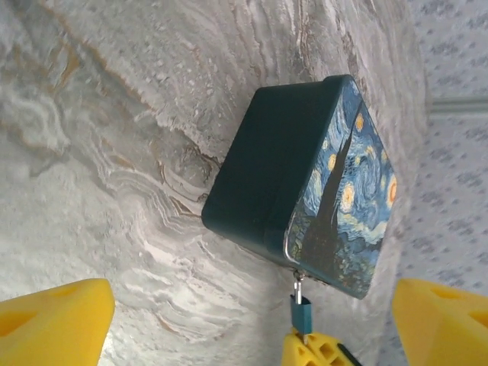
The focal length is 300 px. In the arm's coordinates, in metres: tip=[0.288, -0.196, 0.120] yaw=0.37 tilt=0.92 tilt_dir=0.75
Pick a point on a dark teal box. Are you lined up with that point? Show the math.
Dark teal box: pixel (303, 191)
Going straight down, the gripper lands at: (98, 230)
Error right in the picture ≈ 0.082 m
Error up in the picture ≈ 0.019 m
Picture right, in the arm's axes = (cos(yaw), sin(yaw)) = (cos(0.37), sin(0.37)) = (0.932, 0.362)
Picture up, in the arm's axes = (-sin(yaw), cos(yaw)) = (-0.362, 0.932)
Move = error right × picture right + error up × picture up = 0.082 × (0.932, 0.362) + 0.019 × (-0.362, 0.932) = (0.070, 0.047) m
Target = tip + move = (0.288, -0.196) + (0.070, 0.047) = (0.358, -0.149) m
Length of the move = √(0.070² + 0.047²) = 0.084 m
Lined up (within 0.02 m)? 0.084 ≥ 0.02, so no
